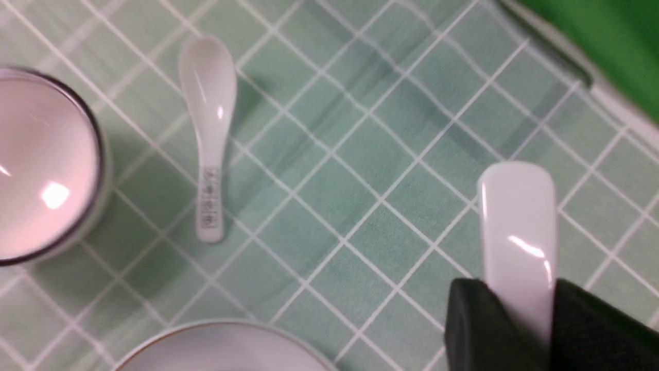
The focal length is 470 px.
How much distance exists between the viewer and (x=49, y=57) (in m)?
0.328

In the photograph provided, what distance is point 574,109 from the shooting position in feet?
1.092

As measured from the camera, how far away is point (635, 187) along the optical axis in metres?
0.325

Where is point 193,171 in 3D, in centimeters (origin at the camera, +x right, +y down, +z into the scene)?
(-9.8, -1.5, 31.6)

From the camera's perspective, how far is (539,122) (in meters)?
0.330

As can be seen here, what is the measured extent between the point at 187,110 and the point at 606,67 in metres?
0.293

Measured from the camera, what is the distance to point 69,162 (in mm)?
284

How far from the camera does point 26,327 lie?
295mm

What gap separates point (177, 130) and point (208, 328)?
0.441 ft

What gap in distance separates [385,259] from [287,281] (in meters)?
0.067

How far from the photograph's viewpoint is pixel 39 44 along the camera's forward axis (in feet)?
1.081

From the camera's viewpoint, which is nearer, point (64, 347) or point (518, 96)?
point (64, 347)

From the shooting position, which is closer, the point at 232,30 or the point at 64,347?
the point at 64,347

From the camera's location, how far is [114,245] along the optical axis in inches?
12.02

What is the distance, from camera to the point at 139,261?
11.96 inches

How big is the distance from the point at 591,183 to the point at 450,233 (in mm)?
105

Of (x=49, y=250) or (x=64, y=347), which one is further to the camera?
(x=64, y=347)

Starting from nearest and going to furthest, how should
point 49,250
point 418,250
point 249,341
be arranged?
point 49,250
point 249,341
point 418,250

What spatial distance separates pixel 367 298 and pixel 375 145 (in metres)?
0.104

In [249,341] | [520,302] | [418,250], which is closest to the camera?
[520,302]

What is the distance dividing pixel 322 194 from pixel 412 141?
0.238 feet

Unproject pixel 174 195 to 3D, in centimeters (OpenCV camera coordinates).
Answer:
(-11.0, 0.1, 31.2)

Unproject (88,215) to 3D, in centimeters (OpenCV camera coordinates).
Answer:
(-13.8, 1.2, 25.9)
